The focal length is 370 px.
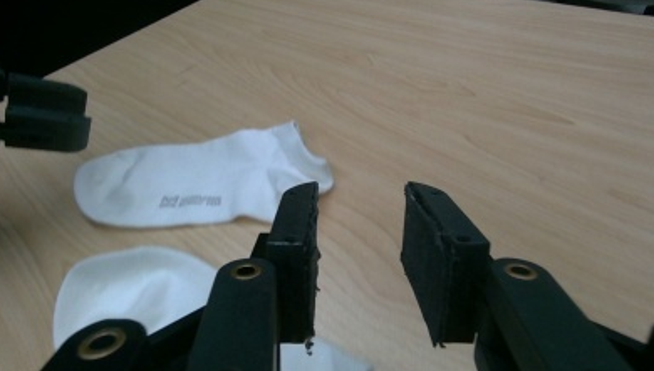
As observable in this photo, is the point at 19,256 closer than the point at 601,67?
Yes

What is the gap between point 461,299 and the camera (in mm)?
75

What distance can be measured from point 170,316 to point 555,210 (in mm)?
217

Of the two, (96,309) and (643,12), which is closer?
(96,309)

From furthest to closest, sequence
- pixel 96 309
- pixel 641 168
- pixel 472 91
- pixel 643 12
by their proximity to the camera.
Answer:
pixel 643 12, pixel 472 91, pixel 641 168, pixel 96 309

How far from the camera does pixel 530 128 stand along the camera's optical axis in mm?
251

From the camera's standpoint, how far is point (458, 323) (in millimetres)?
76

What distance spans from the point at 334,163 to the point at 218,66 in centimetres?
19.2

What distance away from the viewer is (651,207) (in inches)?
7.75

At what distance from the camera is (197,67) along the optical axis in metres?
0.37

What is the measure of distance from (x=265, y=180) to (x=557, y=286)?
19.2 cm

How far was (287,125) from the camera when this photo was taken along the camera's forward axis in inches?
10.57

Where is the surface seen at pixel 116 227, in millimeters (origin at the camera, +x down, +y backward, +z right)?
(28, -240, -139)

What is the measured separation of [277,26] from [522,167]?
308mm

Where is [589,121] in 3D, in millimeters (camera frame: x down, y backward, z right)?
(-44, -248, 181)

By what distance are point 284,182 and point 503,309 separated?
0.19m

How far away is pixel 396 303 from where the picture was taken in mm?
180

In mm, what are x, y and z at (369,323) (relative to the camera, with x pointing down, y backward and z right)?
(67, -175, 21)

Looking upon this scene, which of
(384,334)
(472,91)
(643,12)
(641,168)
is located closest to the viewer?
(384,334)

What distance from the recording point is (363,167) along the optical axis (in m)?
0.25

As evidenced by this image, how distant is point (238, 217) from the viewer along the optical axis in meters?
0.23

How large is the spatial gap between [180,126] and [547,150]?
278 mm
